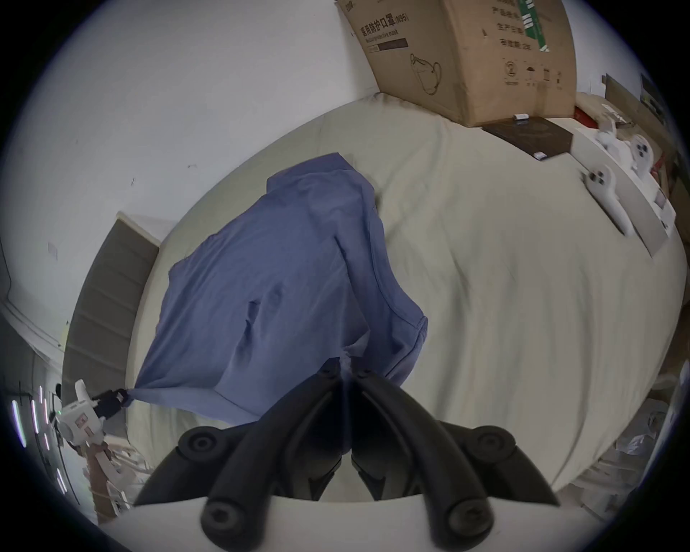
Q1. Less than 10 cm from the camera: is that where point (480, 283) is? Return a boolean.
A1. False

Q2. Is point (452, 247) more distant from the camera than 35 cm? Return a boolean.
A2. False

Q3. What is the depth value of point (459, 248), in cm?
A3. Approximately 22.0 cm.

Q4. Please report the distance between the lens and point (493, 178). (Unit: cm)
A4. It's about 24.1 cm away.

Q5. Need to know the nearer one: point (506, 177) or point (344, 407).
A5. That would be point (344, 407).

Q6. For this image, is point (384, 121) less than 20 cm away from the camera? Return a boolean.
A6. False

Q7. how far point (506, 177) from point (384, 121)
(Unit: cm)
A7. Roughly 37.7 cm in a straight line.

